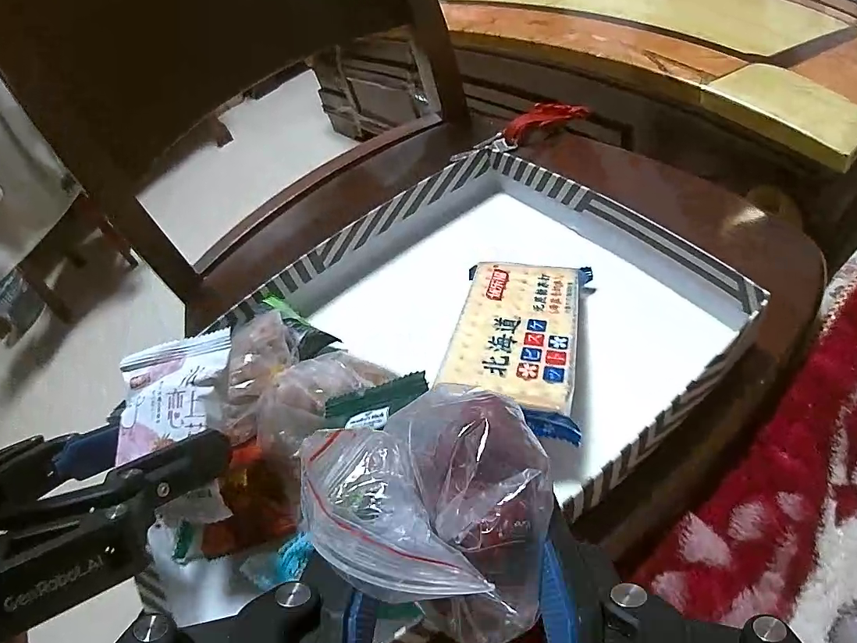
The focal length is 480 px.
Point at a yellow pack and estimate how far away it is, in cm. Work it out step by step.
Pixel: (518, 351)
Edge pixels: (450, 346), (576, 355)
Size in the image = √((576 - 450)² + (355 - 346)²) = 126 px
Actual size ≈ 5.6 cm
Distance = focal length × actual size / size in the image = 480 × 5.6 / 126 = 21.3 cm
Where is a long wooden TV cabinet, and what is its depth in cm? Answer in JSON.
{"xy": [659, 39], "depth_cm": 44.2}
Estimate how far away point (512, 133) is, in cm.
36.5
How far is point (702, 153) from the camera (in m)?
0.438
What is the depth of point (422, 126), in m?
0.432
